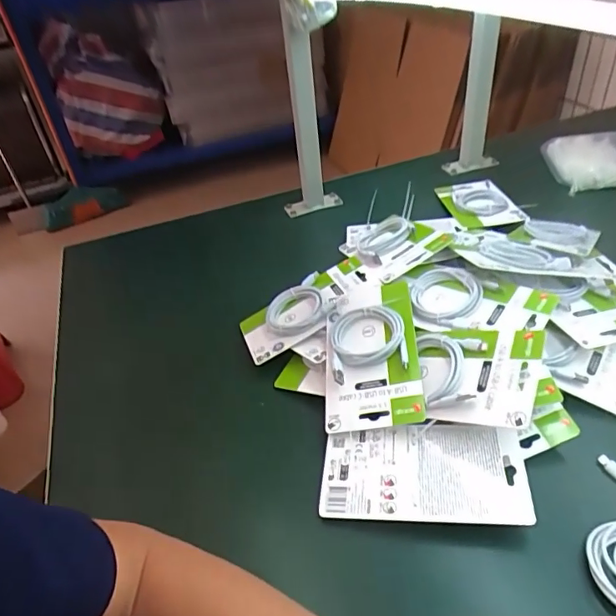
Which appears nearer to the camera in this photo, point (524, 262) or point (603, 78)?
point (524, 262)

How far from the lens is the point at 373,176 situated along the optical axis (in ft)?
3.249

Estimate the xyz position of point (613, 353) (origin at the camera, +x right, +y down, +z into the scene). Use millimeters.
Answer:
(328, 49, 536)

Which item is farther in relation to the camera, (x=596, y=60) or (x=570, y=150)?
(x=596, y=60)

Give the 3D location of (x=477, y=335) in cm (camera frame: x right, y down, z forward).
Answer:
(17.2, 2.8, 50.9)

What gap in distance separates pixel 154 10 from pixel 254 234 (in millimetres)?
1725

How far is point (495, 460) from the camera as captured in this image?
463 mm

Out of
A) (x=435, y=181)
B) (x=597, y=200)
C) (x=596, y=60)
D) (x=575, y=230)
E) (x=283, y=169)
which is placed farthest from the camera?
(x=283, y=169)

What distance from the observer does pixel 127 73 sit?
6.801 ft

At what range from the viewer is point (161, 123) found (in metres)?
2.356

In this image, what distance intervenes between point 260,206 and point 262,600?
0.699m

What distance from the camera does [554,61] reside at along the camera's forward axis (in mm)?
1601

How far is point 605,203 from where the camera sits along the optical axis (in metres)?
0.813

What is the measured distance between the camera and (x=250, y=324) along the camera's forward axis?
0.655 metres

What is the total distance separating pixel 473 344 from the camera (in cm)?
50.0

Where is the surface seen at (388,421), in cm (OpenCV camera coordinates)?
(8.0, 11.3, 49.5)

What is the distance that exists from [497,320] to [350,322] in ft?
0.525

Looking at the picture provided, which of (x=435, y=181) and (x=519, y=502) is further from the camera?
(x=435, y=181)

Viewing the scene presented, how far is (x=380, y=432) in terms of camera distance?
507 millimetres

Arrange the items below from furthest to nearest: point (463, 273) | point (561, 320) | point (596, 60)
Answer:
point (596, 60) → point (463, 273) → point (561, 320)

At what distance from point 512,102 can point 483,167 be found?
1.048 m

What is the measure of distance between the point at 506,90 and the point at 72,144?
182.8 cm

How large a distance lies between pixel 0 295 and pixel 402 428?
79.68 inches
